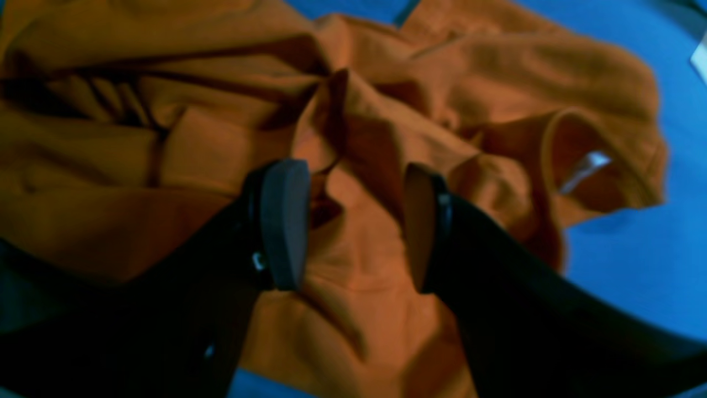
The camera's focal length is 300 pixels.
What distance is the spot at pixel 448,124 from the camera at?
Approx. 207 mm.

What's the distance to the spot at pixel 370,165 from the camera position?
Approx. 189 mm.

Is the spot at pixel 153,181 or is the spot at pixel 500,93 the farther one from the camera?
The spot at pixel 500,93.

In terms of depth, which comes first from the camera: the spot at pixel 673,181 or the spot at pixel 412,325?
The spot at pixel 412,325.

At what distance from the camera does the spot at pixel 370,175 appear?
Approx. 191 mm.

